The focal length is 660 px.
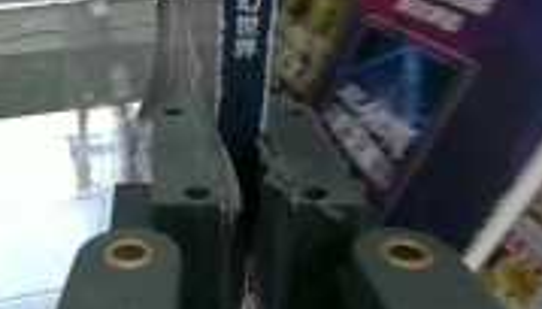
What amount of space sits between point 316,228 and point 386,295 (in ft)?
0.05

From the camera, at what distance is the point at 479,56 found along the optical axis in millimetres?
162

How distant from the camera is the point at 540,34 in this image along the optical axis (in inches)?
5.87

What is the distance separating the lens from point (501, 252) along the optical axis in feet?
0.83

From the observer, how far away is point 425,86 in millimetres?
175

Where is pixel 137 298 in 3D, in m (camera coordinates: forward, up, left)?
(0.064, -0.014, 0.013)

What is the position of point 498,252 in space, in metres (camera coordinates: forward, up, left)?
(0.254, -0.035, -0.080)

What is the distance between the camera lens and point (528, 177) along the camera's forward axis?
0.16m

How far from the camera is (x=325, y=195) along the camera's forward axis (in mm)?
84

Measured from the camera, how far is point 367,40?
192 mm

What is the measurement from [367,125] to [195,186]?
0.390 feet

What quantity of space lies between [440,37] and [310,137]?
0.286 ft

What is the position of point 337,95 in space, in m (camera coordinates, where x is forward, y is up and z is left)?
(0.204, 0.018, -0.019)

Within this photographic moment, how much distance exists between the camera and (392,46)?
18.5cm

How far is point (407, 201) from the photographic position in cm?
18.2

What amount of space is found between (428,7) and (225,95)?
97 millimetres

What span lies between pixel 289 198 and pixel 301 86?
13.8 centimetres

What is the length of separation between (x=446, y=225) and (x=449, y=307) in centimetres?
10.8
